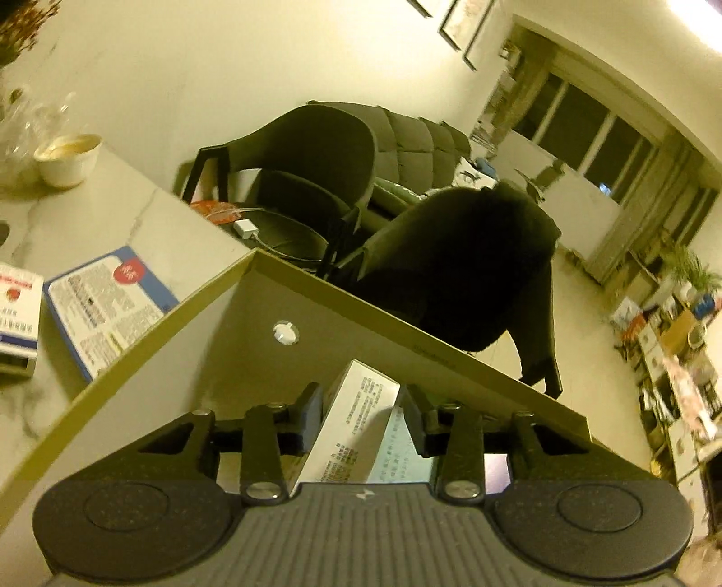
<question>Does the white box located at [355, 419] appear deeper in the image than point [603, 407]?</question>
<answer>nope</answer>
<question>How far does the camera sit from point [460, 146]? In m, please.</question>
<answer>approx. 2.724 m</answer>
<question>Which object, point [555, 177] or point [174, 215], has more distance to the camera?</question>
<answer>point [555, 177]</answer>
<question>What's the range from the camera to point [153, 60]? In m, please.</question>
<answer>approx. 0.504 m</answer>
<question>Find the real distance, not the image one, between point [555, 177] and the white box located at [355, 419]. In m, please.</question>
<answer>approx. 4.444 m</answer>
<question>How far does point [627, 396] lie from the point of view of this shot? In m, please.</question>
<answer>approx. 2.102 m</answer>
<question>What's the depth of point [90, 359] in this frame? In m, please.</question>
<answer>approx. 0.182 m</answer>
